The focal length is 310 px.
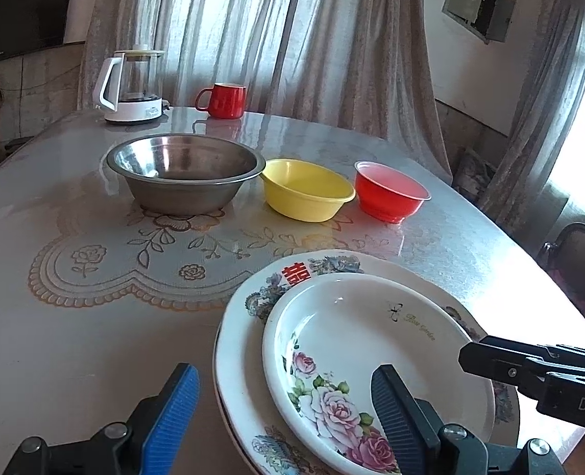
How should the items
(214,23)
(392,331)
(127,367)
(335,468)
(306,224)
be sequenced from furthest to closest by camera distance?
(214,23) > (306,224) > (392,331) > (127,367) > (335,468)

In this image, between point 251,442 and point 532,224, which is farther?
point 532,224

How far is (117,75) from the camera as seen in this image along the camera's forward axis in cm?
50.3

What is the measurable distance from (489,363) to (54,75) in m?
2.264

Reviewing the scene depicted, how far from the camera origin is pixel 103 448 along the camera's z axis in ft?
0.181

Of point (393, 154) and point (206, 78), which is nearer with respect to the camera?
point (393, 154)

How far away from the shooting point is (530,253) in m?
1.924

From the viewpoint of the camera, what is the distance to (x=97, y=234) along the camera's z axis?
251 millimetres

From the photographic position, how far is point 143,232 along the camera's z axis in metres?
0.269

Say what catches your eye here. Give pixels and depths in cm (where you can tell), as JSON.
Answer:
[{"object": "yellow bowl", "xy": [307, 189]}, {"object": "red bowl", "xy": [391, 191], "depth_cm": 37.2}, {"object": "mug", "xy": [223, 99], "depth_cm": 69.5}, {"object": "steel bowl", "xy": [185, 173]}, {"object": "kettle", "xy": [131, 86], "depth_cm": 54.4}, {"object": "rose plate", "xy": [353, 352], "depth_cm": 18.8}]

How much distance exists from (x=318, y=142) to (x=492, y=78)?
2583 mm

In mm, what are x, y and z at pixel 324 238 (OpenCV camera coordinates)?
(35, 1, 335)

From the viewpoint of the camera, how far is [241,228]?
312mm

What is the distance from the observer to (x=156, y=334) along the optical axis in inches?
7.15

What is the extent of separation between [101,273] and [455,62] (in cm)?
282.5

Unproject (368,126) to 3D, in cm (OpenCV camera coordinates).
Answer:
(46.1, -69.0, 181.1)

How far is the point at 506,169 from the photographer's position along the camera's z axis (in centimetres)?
202.3

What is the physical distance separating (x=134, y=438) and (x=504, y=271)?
19.93 inches
